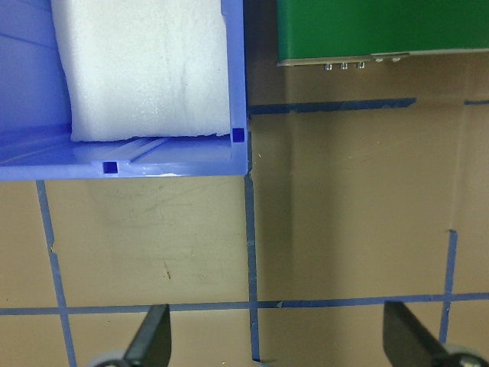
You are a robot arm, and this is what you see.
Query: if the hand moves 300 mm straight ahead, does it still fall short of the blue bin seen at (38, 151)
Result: nope
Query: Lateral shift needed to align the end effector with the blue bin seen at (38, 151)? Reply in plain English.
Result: The sideways correction needed to align the end effector with the blue bin seen at (38, 151) is 7.8 in to the left.
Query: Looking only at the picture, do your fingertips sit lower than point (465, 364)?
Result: Nope.
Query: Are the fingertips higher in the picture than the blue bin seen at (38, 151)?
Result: Nope.
